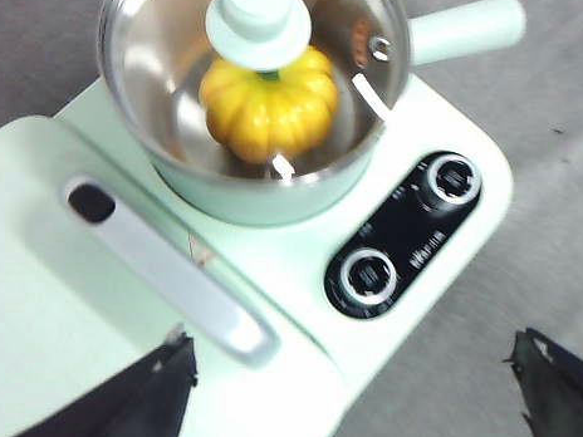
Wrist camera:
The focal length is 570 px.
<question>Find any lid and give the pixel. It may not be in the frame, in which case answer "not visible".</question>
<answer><255, 30></answer>
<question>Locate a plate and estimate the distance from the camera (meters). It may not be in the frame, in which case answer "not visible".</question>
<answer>not visible</answer>
